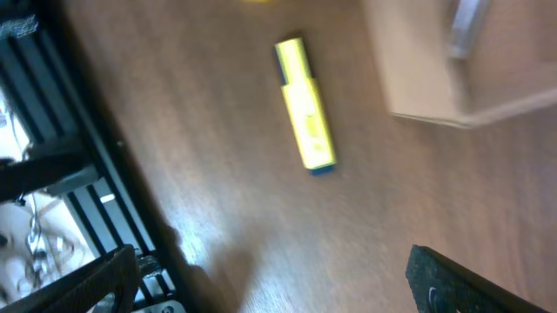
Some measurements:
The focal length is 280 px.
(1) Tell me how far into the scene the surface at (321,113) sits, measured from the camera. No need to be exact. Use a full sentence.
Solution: The range from the camera to the surface at (321,113) is 25 cm.
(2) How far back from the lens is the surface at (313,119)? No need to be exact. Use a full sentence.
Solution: Relative to the camera, the surface at (313,119) sits at a depth of 24 cm.
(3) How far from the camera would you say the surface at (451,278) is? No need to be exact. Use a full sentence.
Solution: The distance between the lens and the surface at (451,278) is 7 cm.
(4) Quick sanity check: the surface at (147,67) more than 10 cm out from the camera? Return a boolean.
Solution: true
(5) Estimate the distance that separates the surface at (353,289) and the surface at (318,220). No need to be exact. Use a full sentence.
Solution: The actual distance between the surface at (353,289) and the surface at (318,220) is close to 9 cm.
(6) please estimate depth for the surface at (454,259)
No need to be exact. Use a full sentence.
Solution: The depth of the surface at (454,259) is 28 cm.
